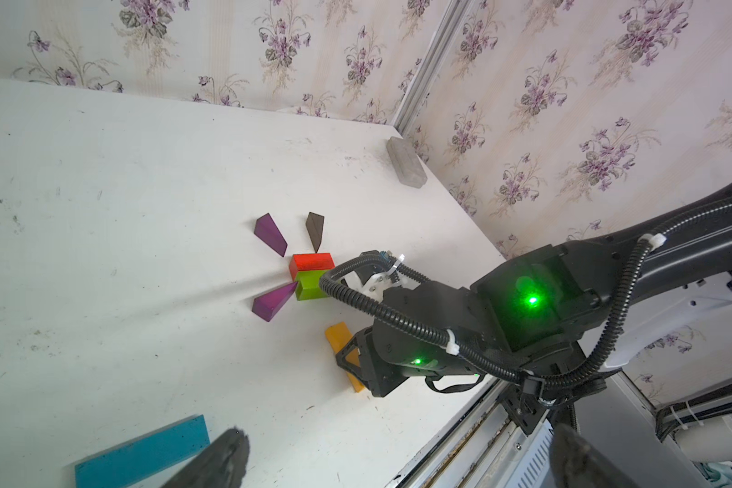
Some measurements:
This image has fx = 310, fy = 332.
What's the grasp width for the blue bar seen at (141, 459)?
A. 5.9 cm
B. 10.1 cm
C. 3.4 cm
C
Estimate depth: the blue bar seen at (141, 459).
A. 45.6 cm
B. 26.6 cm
B
